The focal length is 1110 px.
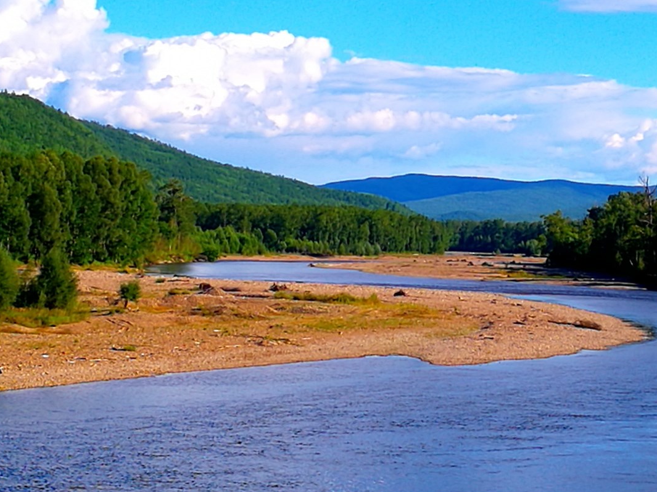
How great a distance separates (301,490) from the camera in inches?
1104

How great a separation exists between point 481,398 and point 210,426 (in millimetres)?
11486

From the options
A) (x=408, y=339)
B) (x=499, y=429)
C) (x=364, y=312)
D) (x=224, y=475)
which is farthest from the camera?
(x=364, y=312)

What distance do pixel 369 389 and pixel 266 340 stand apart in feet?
53.5

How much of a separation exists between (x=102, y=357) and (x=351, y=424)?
61.8 feet

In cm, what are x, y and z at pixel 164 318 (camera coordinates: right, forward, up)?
(-971, 6787, -428)

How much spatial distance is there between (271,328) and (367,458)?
3410cm

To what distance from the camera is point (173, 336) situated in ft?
196

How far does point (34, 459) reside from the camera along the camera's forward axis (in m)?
31.3

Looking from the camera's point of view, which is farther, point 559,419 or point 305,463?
point 559,419

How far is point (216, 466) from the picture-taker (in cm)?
3071

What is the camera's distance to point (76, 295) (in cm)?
6826

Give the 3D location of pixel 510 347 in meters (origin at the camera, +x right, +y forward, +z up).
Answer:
(9.81, 59.72, -5.48)

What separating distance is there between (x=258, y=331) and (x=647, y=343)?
22.3m

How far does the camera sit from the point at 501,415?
38639 mm

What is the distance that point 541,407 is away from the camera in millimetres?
40278

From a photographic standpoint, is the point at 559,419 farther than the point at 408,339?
No

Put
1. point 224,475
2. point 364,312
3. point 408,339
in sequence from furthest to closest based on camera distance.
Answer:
1. point 364,312
2. point 408,339
3. point 224,475

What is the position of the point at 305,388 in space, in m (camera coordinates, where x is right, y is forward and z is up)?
(-0.89, 44.78, -5.65)

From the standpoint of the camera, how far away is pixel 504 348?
195 feet

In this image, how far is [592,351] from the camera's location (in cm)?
5936

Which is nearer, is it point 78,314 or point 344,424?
point 344,424

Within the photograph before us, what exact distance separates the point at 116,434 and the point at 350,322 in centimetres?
3699
